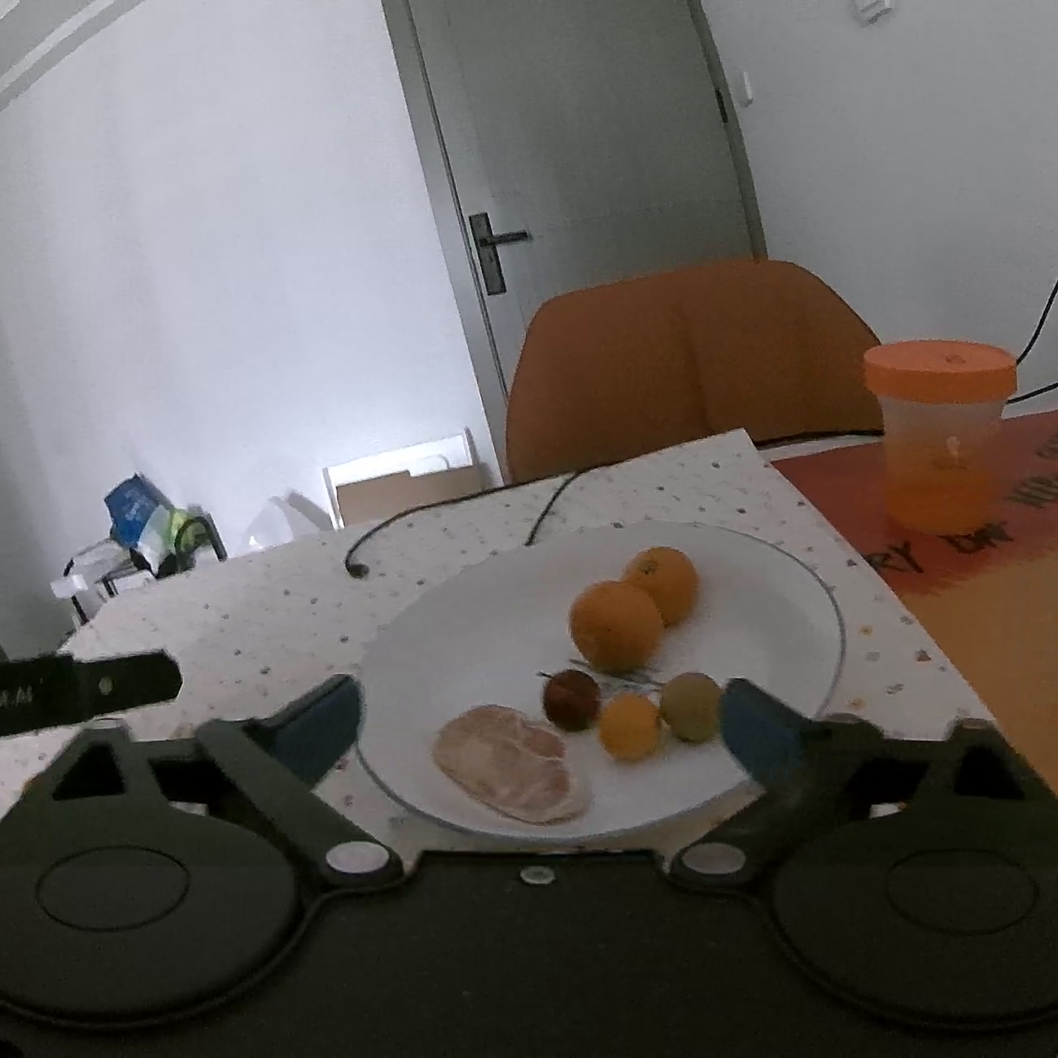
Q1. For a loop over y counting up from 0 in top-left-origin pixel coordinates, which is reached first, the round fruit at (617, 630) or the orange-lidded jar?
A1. the orange-lidded jar

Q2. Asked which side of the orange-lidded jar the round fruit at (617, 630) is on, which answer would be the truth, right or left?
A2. left

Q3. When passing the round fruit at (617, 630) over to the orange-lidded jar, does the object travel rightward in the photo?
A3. yes

